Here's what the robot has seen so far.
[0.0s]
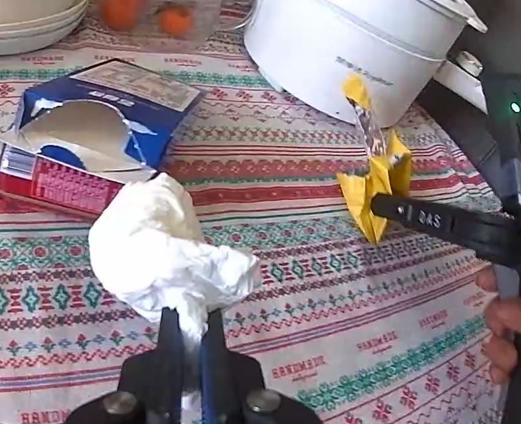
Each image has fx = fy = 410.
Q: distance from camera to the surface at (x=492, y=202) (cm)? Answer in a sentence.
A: Judging by eye, the surface at (x=492, y=202) is 47.4cm from the camera.
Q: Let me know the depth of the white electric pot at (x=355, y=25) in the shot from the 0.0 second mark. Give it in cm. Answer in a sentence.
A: Relative to the camera, the white electric pot at (x=355, y=25) in the shot from the 0.0 second mark sits at a depth of 33.4cm.
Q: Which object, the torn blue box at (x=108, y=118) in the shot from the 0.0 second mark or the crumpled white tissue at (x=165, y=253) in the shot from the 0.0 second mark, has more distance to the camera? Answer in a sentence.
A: Depth comparison of the torn blue box at (x=108, y=118) in the shot from the 0.0 second mark and the crumpled white tissue at (x=165, y=253) in the shot from the 0.0 second mark: the farther is the torn blue box.
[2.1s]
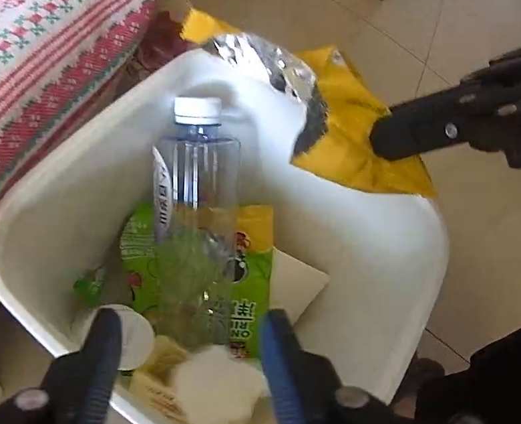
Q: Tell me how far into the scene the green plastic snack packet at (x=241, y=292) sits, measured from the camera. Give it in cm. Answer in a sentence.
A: In this image, the depth of the green plastic snack packet at (x=241, y=292) is roughly 34.6cm.
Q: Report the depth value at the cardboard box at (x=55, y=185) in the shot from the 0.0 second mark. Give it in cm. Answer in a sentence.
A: The cardboard box at (x=55, y=185) in the shot from the 0.0 second mark lies at roughly 20.2cm from the camera.
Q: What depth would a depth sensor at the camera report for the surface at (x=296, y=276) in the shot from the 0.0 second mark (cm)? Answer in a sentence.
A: The surface at (x=296, y=276) in the shot from the 0.0 second mark lies at roughly 28.0cm from the camera.
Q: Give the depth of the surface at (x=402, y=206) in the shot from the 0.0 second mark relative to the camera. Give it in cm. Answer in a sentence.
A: The distance from the camera to the surface at (x=402, y=206) in the shot from the 0.0 second mark comes out to 22.1cm.
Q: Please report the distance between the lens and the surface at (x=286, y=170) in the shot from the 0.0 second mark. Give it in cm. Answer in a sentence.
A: The surface at (x=286, y=170) in the shot from the 0.0 second mark appears at a camera distance of 34.6cm.
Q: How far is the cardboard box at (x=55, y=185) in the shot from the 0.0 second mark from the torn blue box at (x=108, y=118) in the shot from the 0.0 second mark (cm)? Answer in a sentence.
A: Taking depth into account, the cardboard box at (x=55, y=185) in the shot from the 0.0 second mark and the torn blue box at (x=108, y=118) in the shot from the 0.0 second mark are 4.9cm apart.
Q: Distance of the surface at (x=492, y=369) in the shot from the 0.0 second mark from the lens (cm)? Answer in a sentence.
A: The distance from the camera to the surface at (x=492, y=369) in the shot from the 0.0 second mark comes out to 20.2cm.
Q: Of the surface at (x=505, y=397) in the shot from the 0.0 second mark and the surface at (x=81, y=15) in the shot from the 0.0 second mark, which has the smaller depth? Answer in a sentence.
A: Of the two, the surface at (x=505, y=397) in the shot from the 0.0 second mark and the surface at (x=81, y=15) in the shot from the 0.0 second mark, the one nearest the camera is the surface at (x=505, y=397) in the shot from the 0.0 second mark.
